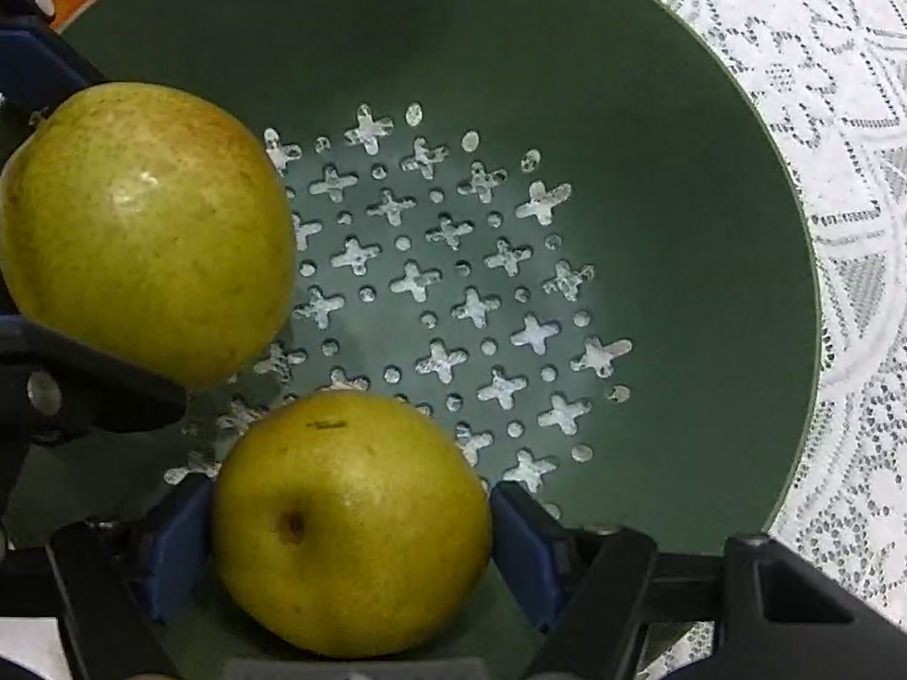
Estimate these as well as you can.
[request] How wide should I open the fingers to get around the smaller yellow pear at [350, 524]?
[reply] 55 mm
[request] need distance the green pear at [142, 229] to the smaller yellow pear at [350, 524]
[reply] 65 mm
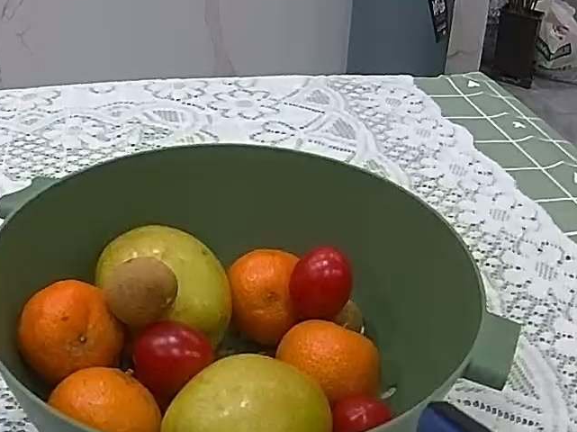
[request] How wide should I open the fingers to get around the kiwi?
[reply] 30 mm
